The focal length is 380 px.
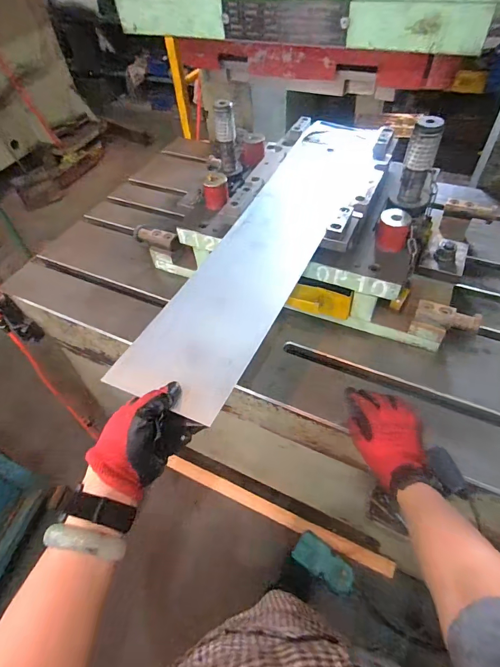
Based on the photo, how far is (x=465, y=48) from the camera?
37.0cm

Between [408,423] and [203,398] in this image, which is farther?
[408,423]

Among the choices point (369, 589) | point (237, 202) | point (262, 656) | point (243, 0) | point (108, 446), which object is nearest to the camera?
point (262, 656)

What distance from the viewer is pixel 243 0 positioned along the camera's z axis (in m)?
0.42

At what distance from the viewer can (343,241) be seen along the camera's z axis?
61.2 centimetres

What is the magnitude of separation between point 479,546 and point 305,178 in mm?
632

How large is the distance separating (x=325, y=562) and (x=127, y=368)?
97.6 centimetres

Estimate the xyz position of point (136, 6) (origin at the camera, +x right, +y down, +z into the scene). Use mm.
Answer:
(-142, -407, 468)

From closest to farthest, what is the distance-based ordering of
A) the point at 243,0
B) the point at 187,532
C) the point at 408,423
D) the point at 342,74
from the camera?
1. the point at 243,0
2. the point at 342,74
3. the point at 408,423
4. the point at 187,532

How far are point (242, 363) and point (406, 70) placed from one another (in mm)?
400

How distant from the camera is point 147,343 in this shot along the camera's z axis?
49.3 cm

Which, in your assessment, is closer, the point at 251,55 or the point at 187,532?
the point at 251,55

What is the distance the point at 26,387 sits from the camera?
1858 millimetres

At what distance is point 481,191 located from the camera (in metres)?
0.95

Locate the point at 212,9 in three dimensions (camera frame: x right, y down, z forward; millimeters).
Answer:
(-43, -374, 435)

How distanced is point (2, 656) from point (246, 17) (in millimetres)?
646

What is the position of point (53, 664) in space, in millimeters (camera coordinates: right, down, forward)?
(-147, 247, 281)

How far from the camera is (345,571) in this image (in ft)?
3.60

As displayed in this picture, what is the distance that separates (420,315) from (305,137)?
1.499 ft

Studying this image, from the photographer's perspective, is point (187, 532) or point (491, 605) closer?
point (491, 605)

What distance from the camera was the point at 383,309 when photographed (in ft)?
2.37

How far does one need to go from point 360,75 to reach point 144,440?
511mm

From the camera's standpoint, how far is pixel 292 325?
0.73 m
